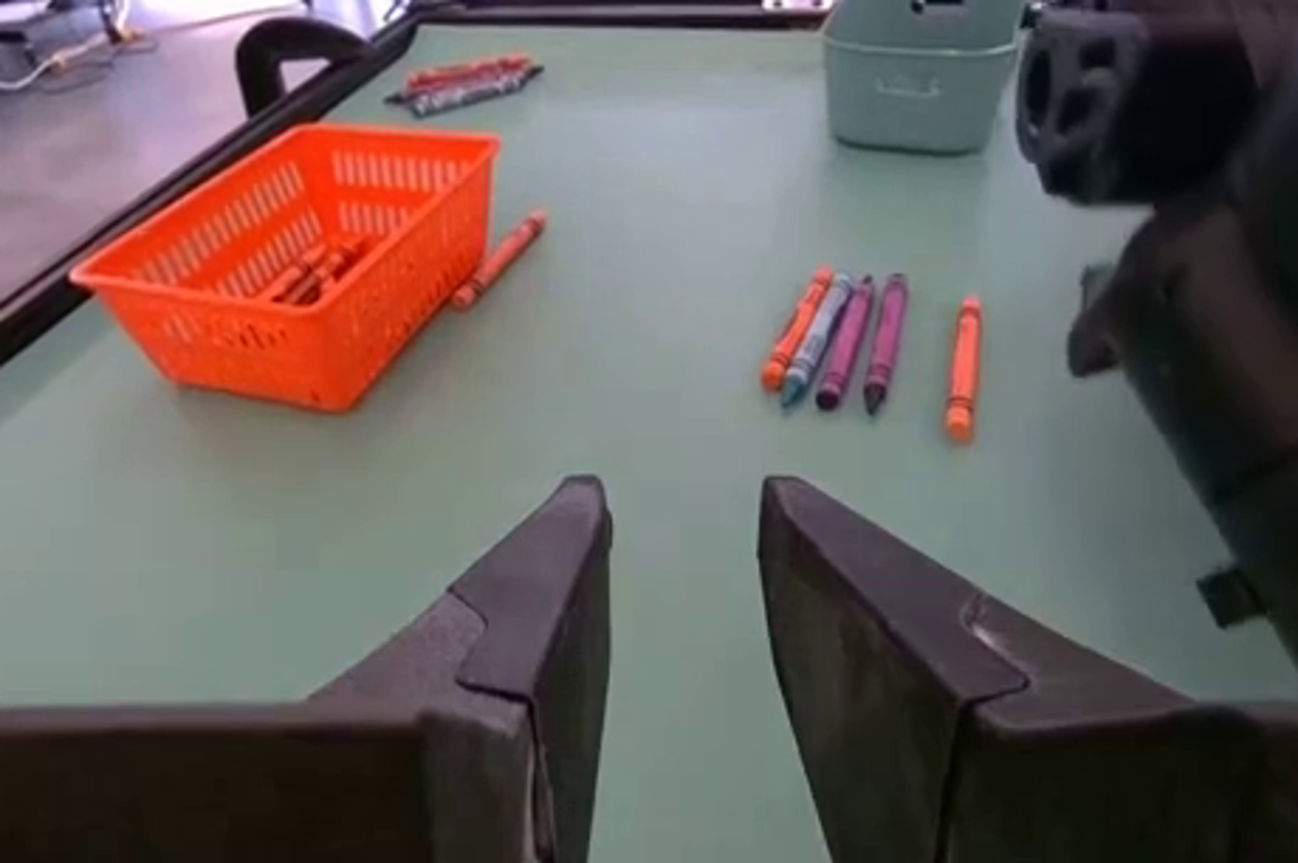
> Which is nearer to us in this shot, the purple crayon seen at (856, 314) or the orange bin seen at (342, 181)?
The purple crayon
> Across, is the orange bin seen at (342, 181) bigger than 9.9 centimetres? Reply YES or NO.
YES
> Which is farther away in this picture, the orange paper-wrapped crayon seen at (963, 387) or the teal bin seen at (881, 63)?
The teal bin
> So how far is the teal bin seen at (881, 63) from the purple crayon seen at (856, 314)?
182 millimetres
